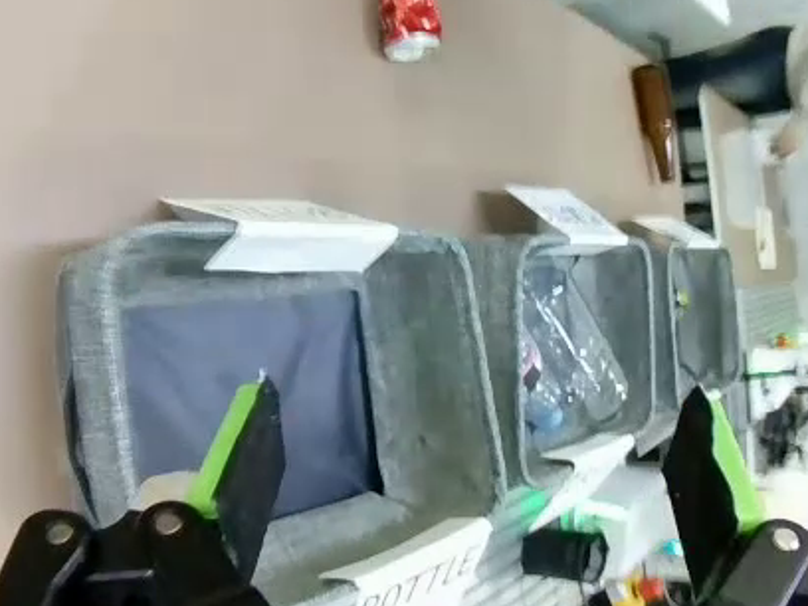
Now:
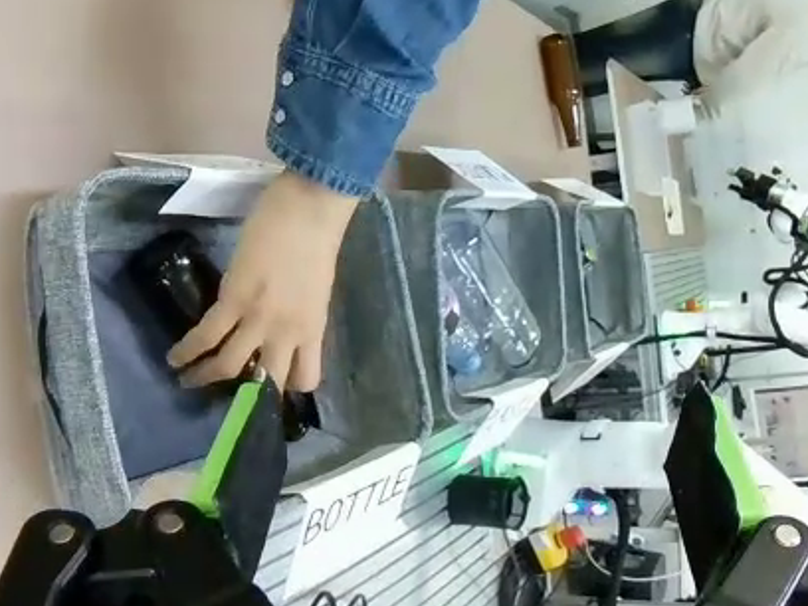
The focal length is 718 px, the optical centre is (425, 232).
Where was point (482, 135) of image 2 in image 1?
[570, 176]
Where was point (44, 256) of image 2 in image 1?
[73, 314]
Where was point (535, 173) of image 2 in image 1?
[625, 210]
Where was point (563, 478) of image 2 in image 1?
[645, 529]
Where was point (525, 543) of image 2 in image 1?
[601, 595]
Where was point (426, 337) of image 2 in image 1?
[503, 397]
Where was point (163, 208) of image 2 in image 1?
[209, 264]
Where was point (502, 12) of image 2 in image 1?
[592, 40]
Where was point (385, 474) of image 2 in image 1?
[450, 554]
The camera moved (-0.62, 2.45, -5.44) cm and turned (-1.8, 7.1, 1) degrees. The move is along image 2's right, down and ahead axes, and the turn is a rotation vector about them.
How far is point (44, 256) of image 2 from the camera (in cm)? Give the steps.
In image 1: (73, 314)
Lens distortion: too large to triangulate
Depth by eye ≈ 39.1 cm
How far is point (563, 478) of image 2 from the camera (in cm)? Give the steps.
In image 1: (645, 529)
Lens distortion: too large to triangulate
Depth by eye ≈ 112.2 cm
